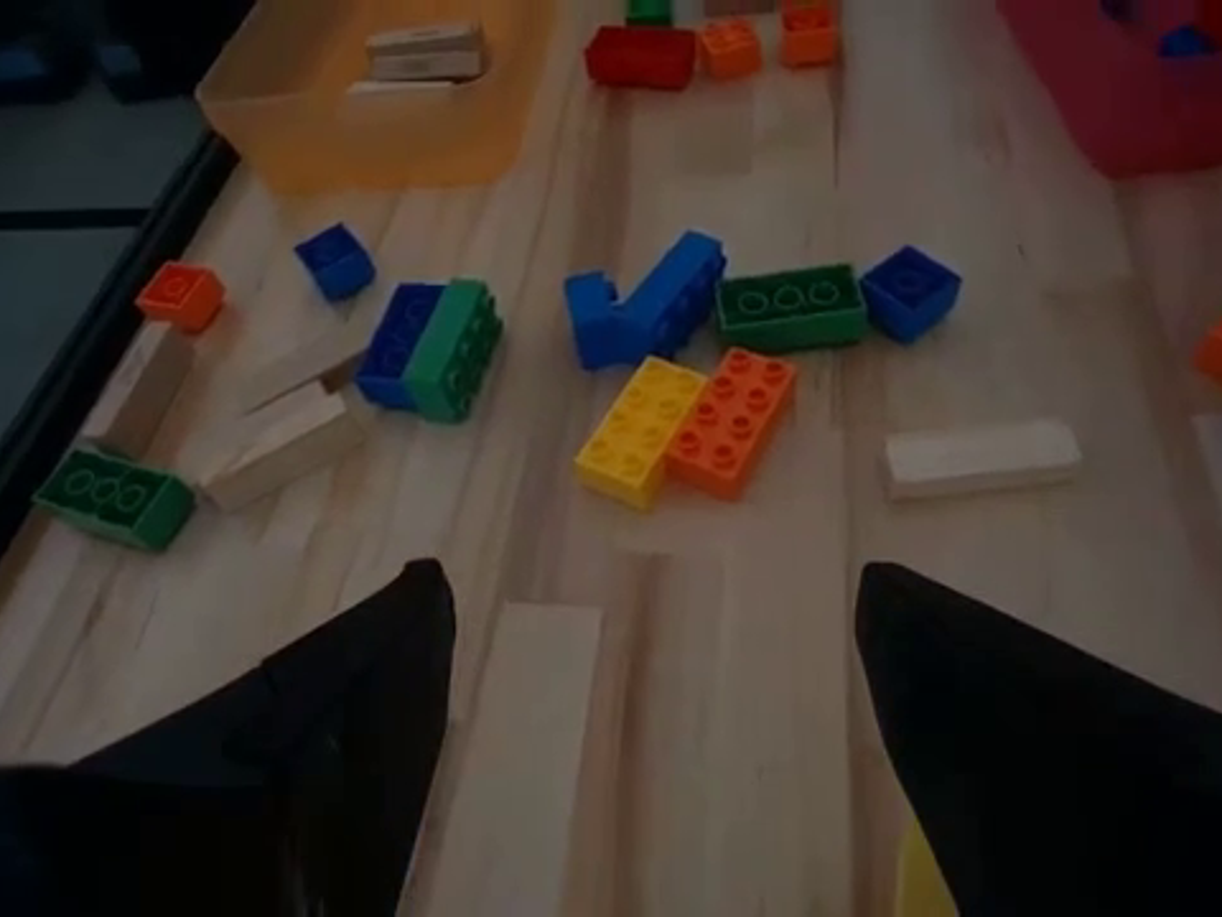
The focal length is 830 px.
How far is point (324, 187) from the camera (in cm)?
51.4
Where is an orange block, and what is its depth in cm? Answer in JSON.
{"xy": [721, 441], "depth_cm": 33.6}
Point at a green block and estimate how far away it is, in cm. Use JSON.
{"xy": [795, 309], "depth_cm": 37.3}
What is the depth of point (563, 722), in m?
0.305
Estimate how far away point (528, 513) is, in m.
0.358
